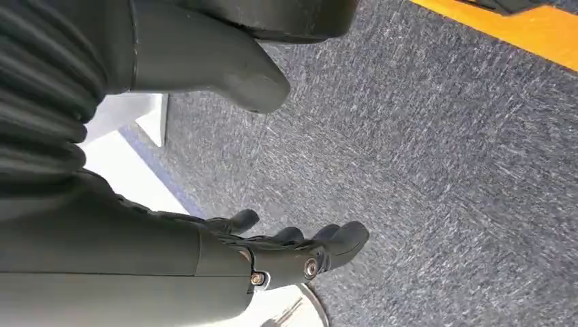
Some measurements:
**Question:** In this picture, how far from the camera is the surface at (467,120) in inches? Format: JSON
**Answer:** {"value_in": 20.3}

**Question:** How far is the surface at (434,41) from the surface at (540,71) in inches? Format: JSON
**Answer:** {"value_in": 6.4}

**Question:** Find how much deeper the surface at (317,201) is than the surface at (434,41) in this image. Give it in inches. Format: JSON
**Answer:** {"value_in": 11.6}

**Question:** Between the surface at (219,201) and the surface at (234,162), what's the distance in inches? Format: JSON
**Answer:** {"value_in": 8.2}

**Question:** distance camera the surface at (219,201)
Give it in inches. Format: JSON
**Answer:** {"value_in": 44.4}

